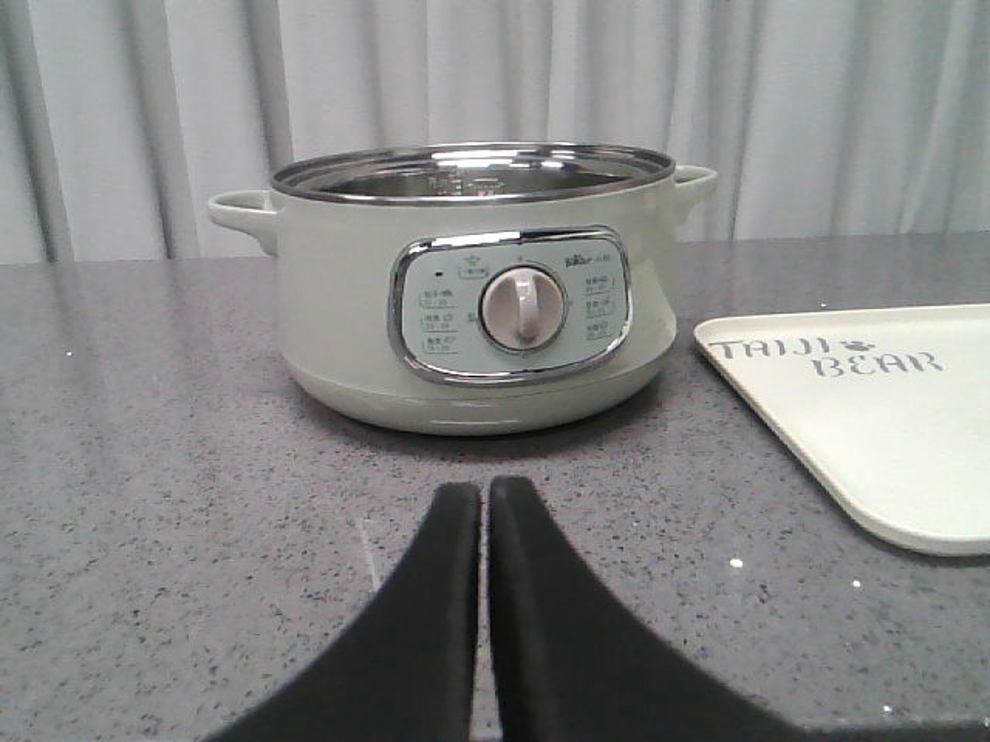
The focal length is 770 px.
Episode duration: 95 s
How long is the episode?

The episode is 95 s long.

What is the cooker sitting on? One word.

Countertop

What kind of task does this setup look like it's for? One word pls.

Cooking

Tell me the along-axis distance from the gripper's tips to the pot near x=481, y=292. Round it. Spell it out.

Twenty-four centimetres

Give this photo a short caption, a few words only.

Electric cooker beside cutting board

